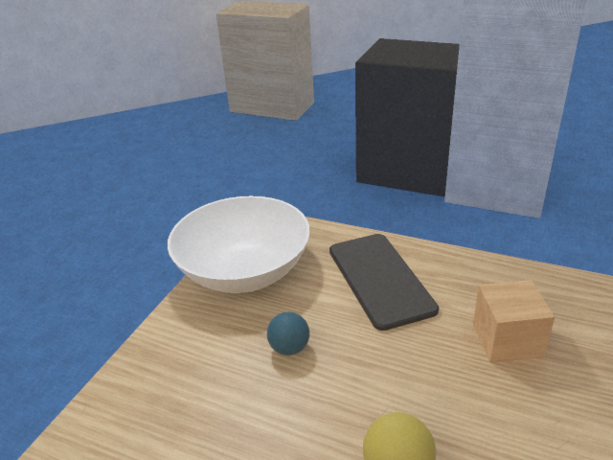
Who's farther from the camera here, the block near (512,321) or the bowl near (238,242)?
bowl
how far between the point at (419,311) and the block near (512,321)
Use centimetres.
10.7
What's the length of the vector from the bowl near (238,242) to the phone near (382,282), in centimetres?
19.2
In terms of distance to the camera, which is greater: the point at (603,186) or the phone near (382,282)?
point at (603,186)
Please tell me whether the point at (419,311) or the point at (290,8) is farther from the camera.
point at (290,8)
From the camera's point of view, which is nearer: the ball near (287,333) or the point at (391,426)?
point at (391,426)
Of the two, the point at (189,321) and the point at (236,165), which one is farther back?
point at (236,165)
